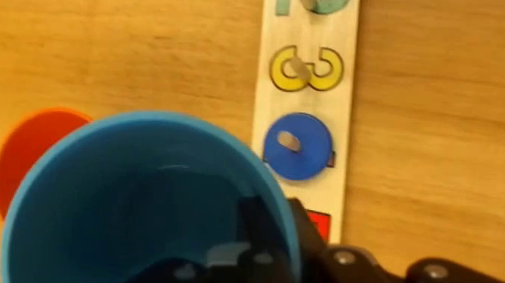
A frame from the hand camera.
If the blue disc were moved halfway toward the blue cup, would it then be right of the blue cup in the camera's view?
Answer: yes
Is `depth(the blue disc) - depth(the blue cup)` negative or positive?
Answer: positive
Suppose a sound pulse were emitted from the camera. Which would it hit sooner, the blue cup or the blue disc?
Answer: the blue cup
With zero at the image's left edge, would a horizontal ruler reading at the blue disc exceed one at the blue cup?
Answer: yes
